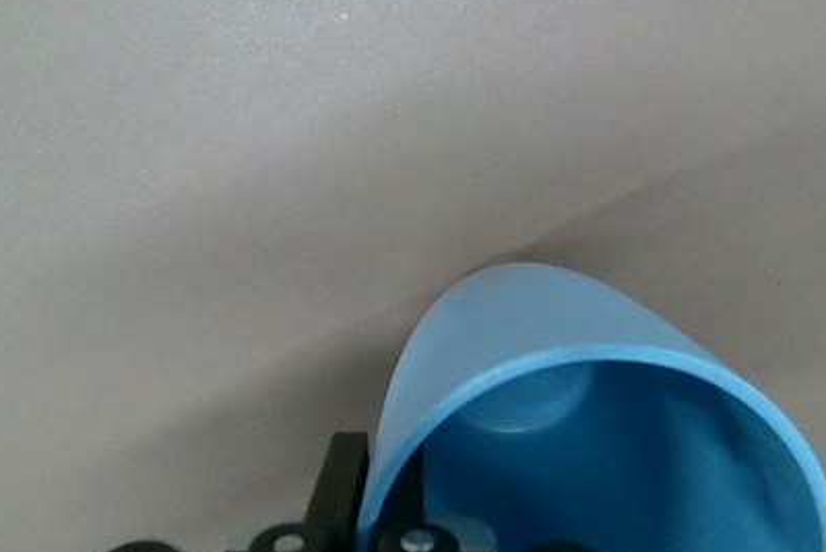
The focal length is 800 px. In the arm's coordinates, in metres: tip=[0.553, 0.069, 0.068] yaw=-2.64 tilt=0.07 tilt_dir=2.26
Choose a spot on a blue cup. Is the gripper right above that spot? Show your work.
Blue cup: at (566, 418)
Spot straight below the gripper: (385, 344)
Offset right in the image ≈ 0.051 m
Offset up in the image ≈ -0.015 m
Image right, in the arm's axes = (cos(yaw), sin(yaw)) = (cos(-2.64), sin(-2.64)) = (-0.877, -0.481)
Image up, in the arm's axes = (-sin(yaw), cos(yaw)) = (0.481, -0.877)
Move = offset right × image right + offset up × image up = 0.051 × (-0.877, -0.481) + (-0.015) × (0.481, -0.877) = (-0.052, -0.011) m
Target = tip + move = (0.553, 0.069) + (-0.052, -0.011) = (0.501, 0.058) m
Distance to move = √((-0.052)² + (-0.011)²) = 0.053 m
Lined up (within 0.02 m)? 0.053 ≥ 0.02, so no
